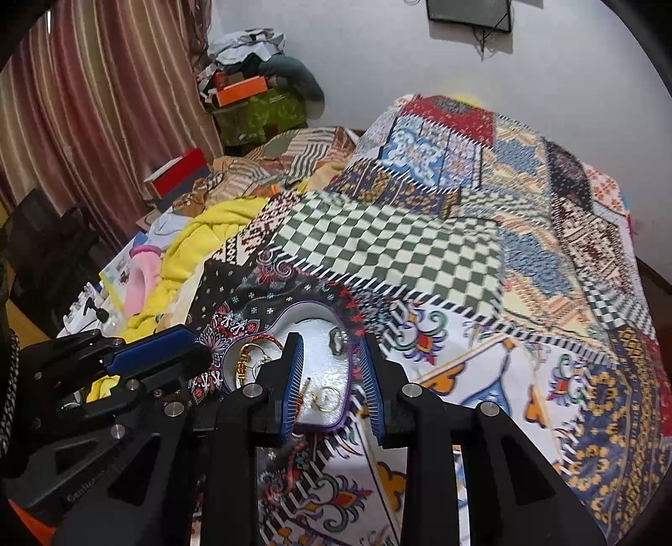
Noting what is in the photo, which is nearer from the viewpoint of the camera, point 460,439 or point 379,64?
point 460,439

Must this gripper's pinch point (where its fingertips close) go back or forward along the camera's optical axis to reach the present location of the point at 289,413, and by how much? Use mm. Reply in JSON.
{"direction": "back", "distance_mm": 56}

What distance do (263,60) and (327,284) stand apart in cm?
148.2

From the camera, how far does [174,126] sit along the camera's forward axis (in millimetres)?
1239

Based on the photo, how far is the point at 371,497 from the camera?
0.13 meters

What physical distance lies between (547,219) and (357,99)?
4.450 ft

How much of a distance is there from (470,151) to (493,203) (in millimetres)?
204

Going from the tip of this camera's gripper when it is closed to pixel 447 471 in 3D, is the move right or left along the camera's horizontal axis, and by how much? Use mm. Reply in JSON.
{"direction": "right", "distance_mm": 27}

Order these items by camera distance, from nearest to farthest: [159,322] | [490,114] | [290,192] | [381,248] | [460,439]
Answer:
[460,439] < [381,248] < [159,322] < [290,192] < [490,114]

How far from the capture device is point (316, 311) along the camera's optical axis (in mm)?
206

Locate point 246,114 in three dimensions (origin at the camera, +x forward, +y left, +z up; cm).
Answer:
(121.7, 46.4, 93.2)

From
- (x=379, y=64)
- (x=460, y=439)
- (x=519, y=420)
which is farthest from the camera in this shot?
(x=379, y=64)

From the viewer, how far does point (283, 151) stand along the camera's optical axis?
3.070 ft

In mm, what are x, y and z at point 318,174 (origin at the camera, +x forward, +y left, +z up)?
(543, 20, 230)

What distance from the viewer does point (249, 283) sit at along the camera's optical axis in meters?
0.25

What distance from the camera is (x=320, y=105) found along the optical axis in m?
1.43

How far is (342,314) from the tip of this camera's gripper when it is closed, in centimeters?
10.7

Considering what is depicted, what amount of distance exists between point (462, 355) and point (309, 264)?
17.1cm

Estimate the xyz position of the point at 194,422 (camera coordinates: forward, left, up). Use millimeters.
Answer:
(62, 40, -44)

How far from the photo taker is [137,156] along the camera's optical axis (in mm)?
1156

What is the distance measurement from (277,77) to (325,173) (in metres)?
1.12

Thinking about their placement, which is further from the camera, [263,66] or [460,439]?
[263,66]

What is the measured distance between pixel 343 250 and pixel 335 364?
0.415 ft

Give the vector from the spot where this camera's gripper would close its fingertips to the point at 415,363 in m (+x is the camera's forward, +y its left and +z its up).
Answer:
(0.060, -0.068, -0.031)

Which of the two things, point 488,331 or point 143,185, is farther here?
point 143,185

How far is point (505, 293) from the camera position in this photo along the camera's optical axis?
0.644 feet

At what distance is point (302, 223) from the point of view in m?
0.29
